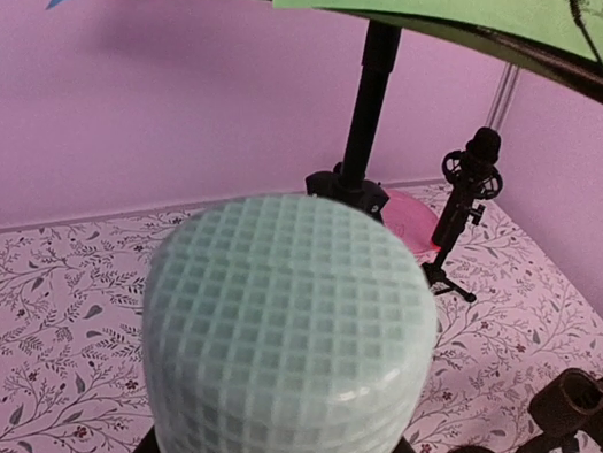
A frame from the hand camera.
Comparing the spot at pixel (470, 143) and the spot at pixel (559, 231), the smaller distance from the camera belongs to the spot at pixel (470, 143).
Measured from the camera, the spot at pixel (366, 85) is 251 millimetres away.
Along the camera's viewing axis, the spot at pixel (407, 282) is 58 millimetres out.
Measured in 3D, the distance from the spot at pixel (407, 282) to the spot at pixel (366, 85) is 220 millimetres.
